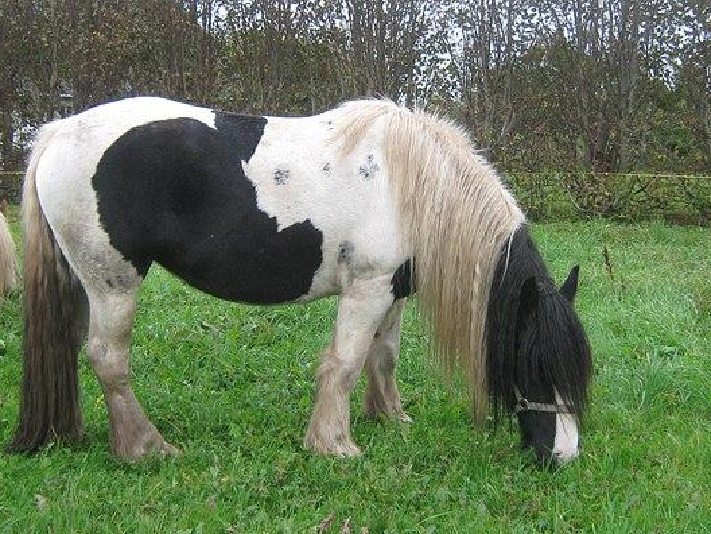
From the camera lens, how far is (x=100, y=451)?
3625 millimetres

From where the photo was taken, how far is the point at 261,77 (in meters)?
13.6

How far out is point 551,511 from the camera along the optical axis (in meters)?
3.03

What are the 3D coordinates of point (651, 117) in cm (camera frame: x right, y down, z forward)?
(522, -264, 1277)

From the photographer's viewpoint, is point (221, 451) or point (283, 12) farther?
point (283, 12)

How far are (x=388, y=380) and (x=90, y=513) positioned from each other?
1799 millimetres

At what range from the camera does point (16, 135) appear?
45.3 feet

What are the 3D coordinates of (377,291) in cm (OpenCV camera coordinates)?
(11, 12, 360)

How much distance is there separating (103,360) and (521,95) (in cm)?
1125

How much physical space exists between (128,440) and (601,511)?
219cm

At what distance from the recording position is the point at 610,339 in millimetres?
5258

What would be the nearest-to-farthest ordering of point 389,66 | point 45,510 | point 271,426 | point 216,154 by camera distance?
point 45,510
point 216,154
point 271,426
point 389,66

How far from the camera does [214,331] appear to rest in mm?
5691

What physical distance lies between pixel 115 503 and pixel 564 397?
204cm

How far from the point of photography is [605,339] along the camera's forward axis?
5265 millimetres

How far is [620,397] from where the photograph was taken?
444 centimetres

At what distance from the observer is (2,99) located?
13536 mm

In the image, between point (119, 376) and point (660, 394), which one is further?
point (660, 394)

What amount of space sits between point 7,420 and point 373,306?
2192 mm

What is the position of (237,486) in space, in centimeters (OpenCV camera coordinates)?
(-52, 96, 319)

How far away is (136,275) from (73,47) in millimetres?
11620

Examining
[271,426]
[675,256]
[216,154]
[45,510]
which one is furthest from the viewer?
[675,256]
